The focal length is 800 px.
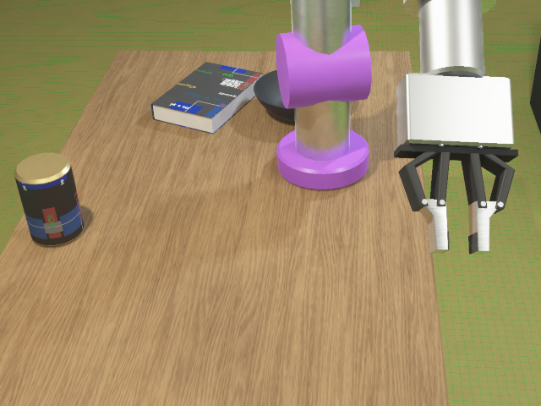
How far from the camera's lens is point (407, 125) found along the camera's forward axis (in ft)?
2.203

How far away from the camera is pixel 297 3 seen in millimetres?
1063

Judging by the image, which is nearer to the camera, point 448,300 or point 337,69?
point 337,69

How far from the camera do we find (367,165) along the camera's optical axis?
1.202 m

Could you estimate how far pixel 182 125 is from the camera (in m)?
1.348

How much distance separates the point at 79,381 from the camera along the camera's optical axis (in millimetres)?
890

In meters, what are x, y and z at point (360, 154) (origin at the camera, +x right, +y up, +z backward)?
(0.134, 0.072, -1.187)

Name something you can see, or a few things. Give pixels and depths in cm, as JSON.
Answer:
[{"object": "book", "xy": [206, 97], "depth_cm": 136.2}]

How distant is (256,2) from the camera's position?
364.3 cm

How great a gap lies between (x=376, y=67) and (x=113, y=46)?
2.047m

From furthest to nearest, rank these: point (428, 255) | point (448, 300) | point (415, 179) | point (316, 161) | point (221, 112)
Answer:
point (448, 300) > point (221, 112) > point (316, 161) > point (428, 255) > point (415, 179)

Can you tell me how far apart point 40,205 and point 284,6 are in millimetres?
2723

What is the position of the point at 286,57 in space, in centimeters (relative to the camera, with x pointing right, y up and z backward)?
(2.2, 19.5, -107.5)

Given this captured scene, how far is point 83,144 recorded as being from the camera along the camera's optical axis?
1.313 m

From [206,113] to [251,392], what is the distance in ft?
1.897

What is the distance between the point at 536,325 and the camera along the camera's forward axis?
1.899 metres

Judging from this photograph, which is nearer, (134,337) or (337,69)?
(134,337)

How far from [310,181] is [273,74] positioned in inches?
12.03
